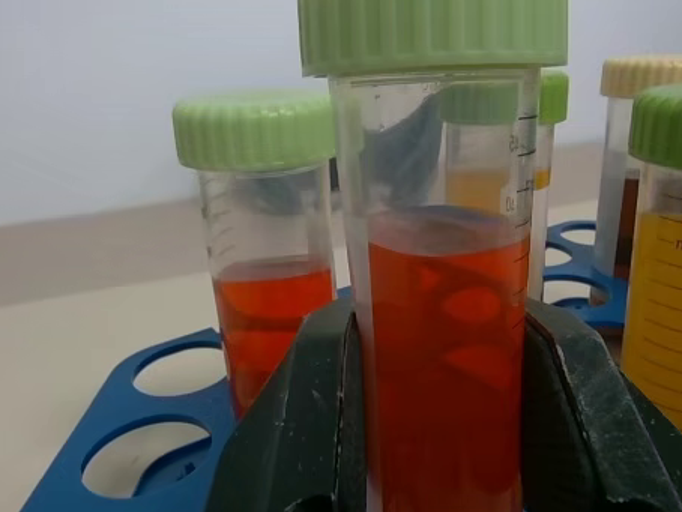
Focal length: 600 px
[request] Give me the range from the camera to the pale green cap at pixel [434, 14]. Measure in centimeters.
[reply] Judging by eye, the pale green cap at pixel [434, 14] is 6.2 cm from the camera.
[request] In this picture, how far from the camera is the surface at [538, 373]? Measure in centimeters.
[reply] From the lens, the surface at [538, 373] is about 7.5 cm away.
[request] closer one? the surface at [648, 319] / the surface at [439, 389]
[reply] Comparing how far the surface at [648, 319] and the surface at [439, 389] are from the camera, the nearer is the surface at [439, 389].
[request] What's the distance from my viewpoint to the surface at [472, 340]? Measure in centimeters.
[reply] Seen from the camera, the surface at [472, 340] lies at a depth of 7.4 cm.
